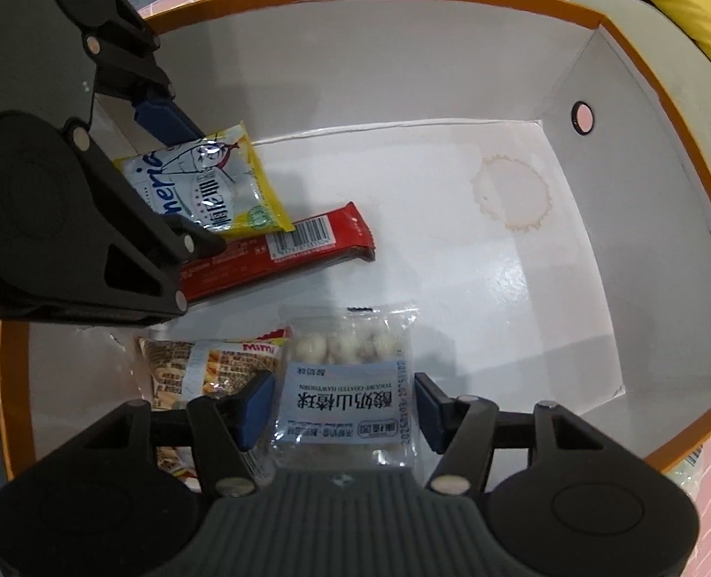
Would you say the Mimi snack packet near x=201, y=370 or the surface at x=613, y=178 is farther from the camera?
The surface at x=613, y=178, by depth.
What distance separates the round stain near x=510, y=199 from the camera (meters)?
Looks like 0.213 m.
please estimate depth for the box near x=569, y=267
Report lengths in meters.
I'd estimate 0.203 m.
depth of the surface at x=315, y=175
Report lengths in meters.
0.213 m.
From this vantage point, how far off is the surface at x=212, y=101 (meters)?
The camera is 0.169 m from the surface at x=212, y=101.
